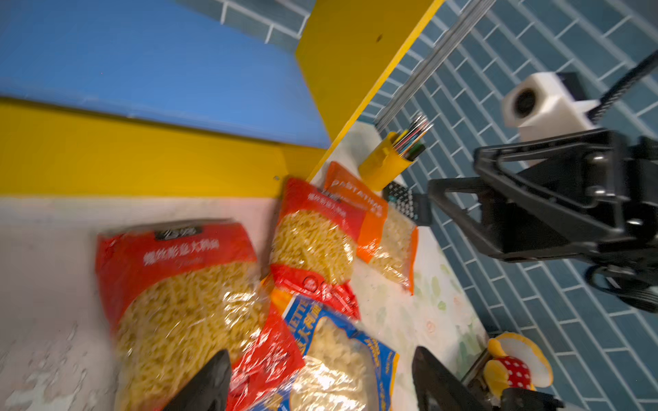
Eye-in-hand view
Q1. Estimate how much forward motion is left before the fingertips come level with the bag at (186, 304). Round it. Answer in a sentence.
A1. The bag at (186, 304) lies ahead of the gripper tips, along the gripper axis, by 12 cm.

Q2. side-to-side offset of the bag at (186, 304) from fingertips
Round it. Answer in a sentence.
A2. The horizontal offset in the image from the tool tip to the bag at (186, 304) is 14 cm to the left.

Q3. Straight-line distance, gripper fingertips to the red pack at (318, 226)? Round it. Answer in a sentence.
A3. The straight-line distance between the gripper tips and the red pack at (318, 226) is 28 cm.

